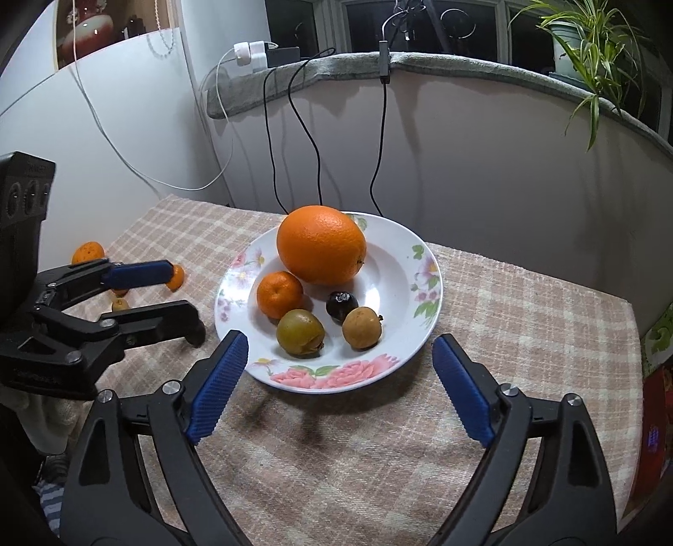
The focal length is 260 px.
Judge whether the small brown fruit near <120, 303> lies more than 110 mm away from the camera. Yes
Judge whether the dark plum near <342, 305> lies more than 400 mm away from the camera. No
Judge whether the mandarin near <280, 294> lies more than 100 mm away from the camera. Yes
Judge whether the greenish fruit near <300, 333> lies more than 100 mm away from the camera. Yes
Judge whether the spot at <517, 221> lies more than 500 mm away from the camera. No
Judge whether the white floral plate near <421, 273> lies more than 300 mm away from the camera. No
